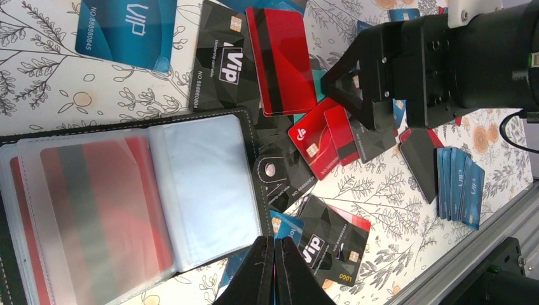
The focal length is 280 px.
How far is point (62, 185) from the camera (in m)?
0.135
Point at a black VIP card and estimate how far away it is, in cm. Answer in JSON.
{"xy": [225, 89], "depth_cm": 20.5}
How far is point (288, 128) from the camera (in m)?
0.230
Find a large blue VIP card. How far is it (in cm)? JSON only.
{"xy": [126, 27], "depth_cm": 17.5}
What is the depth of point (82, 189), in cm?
14.1
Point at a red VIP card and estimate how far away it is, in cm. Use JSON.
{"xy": [276, 25], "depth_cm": 22.7}
